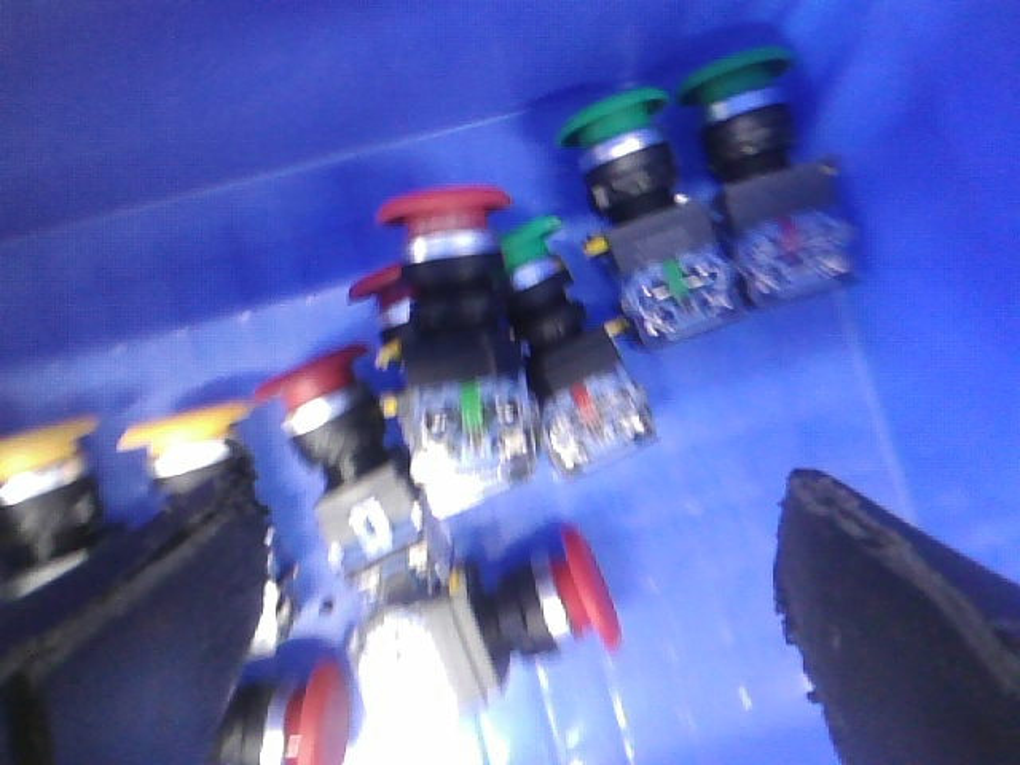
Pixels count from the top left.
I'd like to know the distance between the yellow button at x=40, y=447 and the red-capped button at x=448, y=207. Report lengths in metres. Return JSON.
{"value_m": 0.136}
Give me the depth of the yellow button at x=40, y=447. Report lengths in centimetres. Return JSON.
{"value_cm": 22.5}
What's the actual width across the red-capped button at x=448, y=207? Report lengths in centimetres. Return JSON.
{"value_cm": 1.2}
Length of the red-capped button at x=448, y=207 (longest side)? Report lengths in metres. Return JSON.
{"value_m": 0.036}
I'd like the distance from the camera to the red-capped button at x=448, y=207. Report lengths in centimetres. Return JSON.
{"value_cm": 20.5}
